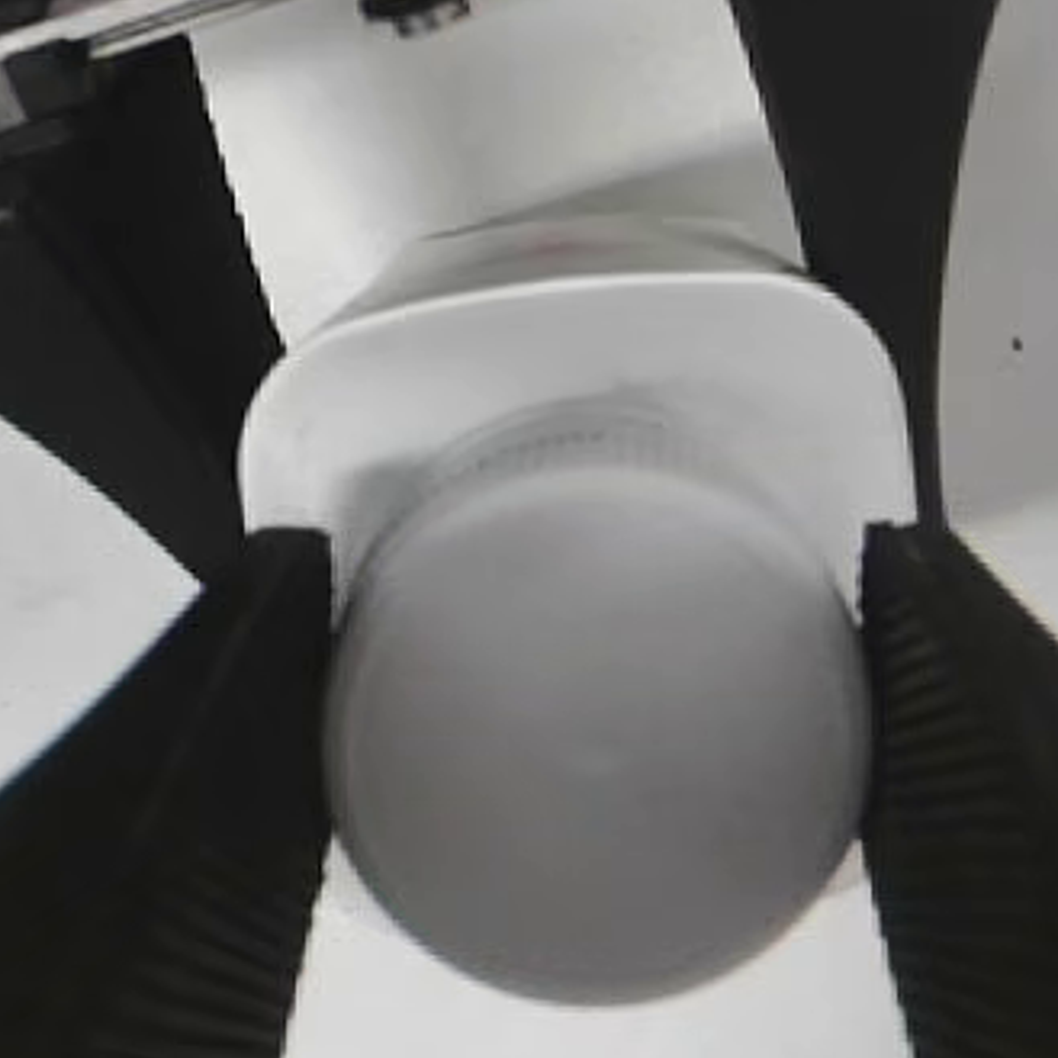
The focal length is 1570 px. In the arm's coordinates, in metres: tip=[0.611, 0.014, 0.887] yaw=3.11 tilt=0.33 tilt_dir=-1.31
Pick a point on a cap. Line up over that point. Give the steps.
Cap: pixel (596, 744)
Going straight down, the gripper lands at: (601, 649)
Error right in the image ≈ 0.002 m
Error up in the image ≈ 0.002 m
Image right, in the arm's axes = (cos(yaw), sin(yaw)) = (cos(3.11), sin(3.11)) = (-1.000, 0.032)
Image up, in the arm's axes = (-sin(yaw), cos(yaw)) = (-0.032, -1.000)
Move = error right × image right + error up × image up = 0.002 × (-1.000, 0.032) + 0.002 × (-0.032, -1.000) = (-0.002, -0.002) m
Target = tip + move = (0.611, 0.014) + (-0.002, -0.002) = (0.609, 0.012) m
Distance to move = √((-0.002)² + (-0.002)²) = 0.003 m
Lined up before moving (within 0.02 m)? 0.003 < 0.02, so yes
